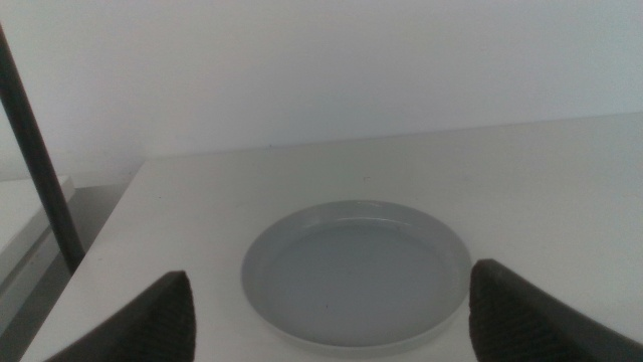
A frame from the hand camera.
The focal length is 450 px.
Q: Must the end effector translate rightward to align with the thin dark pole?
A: nope
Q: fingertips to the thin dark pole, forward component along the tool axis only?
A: 280 millimetres
